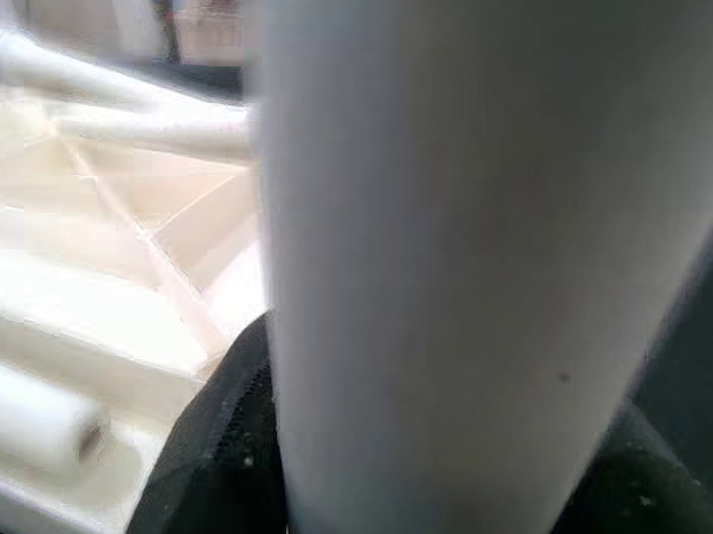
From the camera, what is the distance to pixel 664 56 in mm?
39

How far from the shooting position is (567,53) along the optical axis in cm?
3.8

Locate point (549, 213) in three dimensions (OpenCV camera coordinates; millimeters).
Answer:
(19, -5, 45)

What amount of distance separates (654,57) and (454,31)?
0.056 feet

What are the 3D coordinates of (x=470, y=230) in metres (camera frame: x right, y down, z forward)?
(0.011, -0.004, 0.045)

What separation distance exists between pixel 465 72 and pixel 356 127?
11 mm

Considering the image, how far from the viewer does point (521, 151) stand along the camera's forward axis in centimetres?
4.2

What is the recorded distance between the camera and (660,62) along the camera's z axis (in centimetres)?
3.9

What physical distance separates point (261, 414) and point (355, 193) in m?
0.032

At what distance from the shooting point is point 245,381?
0.063 metres

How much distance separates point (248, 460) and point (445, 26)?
52 mm

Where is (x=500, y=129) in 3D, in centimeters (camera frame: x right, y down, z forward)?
(1.3, -1.2, 4.1)

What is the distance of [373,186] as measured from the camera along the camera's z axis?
4.5 centimetres

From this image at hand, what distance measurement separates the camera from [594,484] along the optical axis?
59mm

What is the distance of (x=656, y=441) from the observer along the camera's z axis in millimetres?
61

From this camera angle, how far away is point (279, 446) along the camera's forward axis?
6.0 centimetres

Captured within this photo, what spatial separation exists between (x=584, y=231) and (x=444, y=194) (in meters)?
0.015
